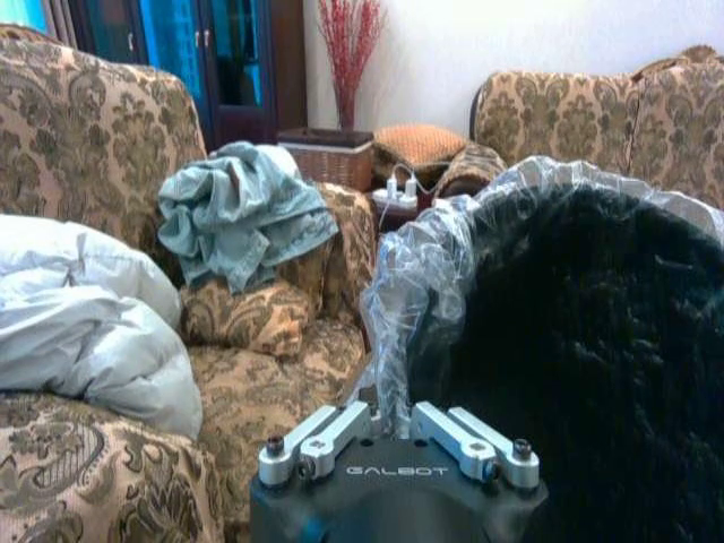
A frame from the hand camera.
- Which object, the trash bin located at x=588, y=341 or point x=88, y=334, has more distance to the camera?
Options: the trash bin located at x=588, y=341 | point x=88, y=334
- point x=88, y=334
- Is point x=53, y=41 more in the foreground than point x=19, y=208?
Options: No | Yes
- No
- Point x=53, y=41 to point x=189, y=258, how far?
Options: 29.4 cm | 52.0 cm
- 52.0 cm
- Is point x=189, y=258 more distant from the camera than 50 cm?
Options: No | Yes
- Yes
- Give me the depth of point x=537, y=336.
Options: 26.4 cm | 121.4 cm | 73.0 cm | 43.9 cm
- 26.4 cm
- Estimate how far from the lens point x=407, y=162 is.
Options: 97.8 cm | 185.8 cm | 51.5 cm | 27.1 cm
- 185.8 cm
